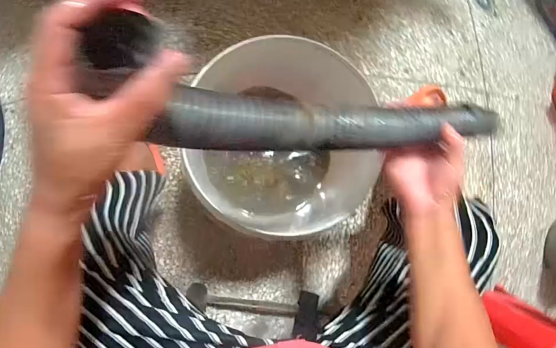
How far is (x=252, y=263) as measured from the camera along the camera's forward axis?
2.670 feet

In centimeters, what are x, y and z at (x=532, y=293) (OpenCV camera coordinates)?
(85.8, 35.3, 92.2)

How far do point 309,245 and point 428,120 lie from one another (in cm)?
54.6

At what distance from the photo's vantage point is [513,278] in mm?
918

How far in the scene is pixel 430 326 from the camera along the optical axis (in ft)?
1.026

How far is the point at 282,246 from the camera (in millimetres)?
827

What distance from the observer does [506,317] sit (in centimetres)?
56.6

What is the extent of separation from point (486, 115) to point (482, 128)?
27 millimetres

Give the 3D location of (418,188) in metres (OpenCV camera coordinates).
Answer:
(0.151, 0.011, 0.368)

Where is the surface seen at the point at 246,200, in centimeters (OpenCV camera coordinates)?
(-6.1, 5.2, 70.5)

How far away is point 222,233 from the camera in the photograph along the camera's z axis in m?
0.810

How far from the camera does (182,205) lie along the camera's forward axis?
2.646ft

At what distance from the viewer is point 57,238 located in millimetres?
182

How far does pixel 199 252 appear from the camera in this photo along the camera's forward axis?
2.624ft
